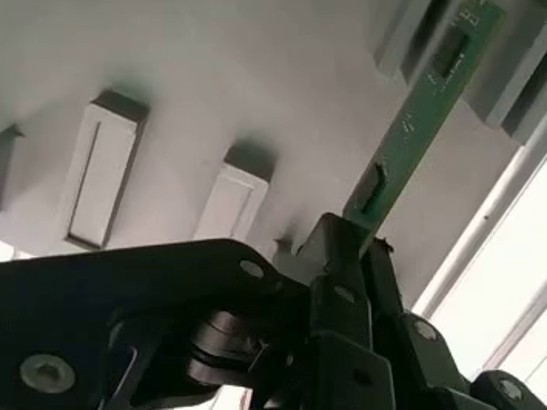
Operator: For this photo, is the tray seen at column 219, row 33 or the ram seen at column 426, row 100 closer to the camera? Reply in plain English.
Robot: That would be the ram.
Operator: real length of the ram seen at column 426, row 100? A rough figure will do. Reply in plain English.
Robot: I'd say 6cm.
